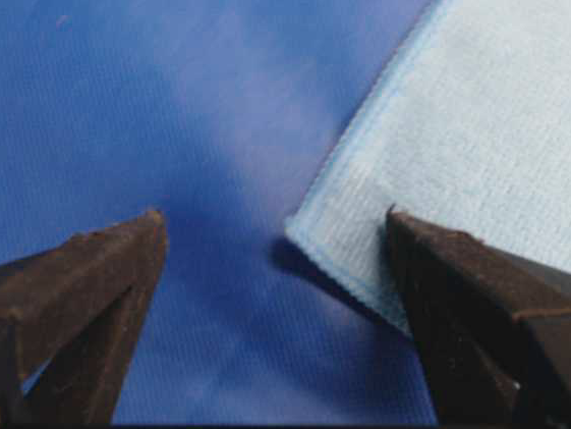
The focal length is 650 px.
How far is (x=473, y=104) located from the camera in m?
0.160

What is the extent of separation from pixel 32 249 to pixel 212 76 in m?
0.061

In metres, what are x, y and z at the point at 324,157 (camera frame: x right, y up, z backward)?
(0.010, 0.014, -0.160)

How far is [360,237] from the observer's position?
153mm

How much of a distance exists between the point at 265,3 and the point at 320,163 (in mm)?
45

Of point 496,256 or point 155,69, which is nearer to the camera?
point 496,256

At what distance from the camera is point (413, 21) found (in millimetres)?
170

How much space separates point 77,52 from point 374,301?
96 mm

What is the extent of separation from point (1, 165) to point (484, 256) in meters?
0.115

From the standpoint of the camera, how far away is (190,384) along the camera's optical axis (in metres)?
0.150

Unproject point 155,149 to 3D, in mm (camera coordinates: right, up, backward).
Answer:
(-32, 16, -158)

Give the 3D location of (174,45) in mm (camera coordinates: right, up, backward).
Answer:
(-28, 43, -163)

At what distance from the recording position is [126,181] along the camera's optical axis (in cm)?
15.7

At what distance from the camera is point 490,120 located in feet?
0.522

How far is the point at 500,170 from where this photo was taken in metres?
0.156

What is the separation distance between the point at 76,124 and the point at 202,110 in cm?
3.1

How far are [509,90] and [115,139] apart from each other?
9.8 centimetres

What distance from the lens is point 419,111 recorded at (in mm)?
161

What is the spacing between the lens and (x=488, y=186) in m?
0.155
